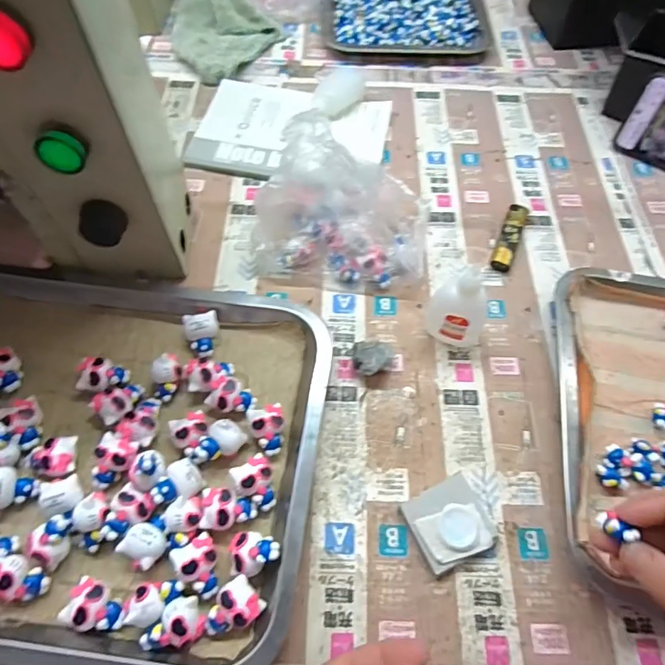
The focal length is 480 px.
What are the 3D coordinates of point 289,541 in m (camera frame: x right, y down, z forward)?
(-0.027, 0.132, 0.306)

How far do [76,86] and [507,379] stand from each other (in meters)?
0.353

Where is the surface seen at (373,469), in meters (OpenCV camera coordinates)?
(0.030, 0.099, 0.350)

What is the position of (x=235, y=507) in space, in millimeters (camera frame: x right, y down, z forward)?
(-63, 115, 317)

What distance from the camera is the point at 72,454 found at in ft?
1.100

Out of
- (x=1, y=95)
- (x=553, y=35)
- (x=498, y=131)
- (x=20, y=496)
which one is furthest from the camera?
(x=553, y=35)

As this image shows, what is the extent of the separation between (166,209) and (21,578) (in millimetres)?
267

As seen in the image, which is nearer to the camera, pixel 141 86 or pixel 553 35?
pixel 141 86

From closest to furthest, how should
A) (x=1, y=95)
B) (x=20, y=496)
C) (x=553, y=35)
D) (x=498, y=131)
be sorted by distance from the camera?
(x=1, y=95) → (x=20, y=496) → (x=498, y=131) → (x=553, y=35)

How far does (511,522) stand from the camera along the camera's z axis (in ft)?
1.096

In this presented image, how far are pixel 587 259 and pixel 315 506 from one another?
33.8 cm

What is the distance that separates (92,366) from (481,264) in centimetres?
33.9

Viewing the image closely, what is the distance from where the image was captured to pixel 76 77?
27.0cm

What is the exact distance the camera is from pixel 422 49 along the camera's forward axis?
0.590m

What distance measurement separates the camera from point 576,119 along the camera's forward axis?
0.547 meters

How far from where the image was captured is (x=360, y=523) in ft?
1.083

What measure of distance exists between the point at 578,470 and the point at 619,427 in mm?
67

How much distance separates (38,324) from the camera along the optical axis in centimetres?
40.6

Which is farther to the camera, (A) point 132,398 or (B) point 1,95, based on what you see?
(A) point 132,398

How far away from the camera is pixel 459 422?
370 millimetres

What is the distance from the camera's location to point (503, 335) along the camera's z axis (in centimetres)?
40.8

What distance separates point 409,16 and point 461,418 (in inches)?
20.35

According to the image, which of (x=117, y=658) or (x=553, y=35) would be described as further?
(x=553, y=35)
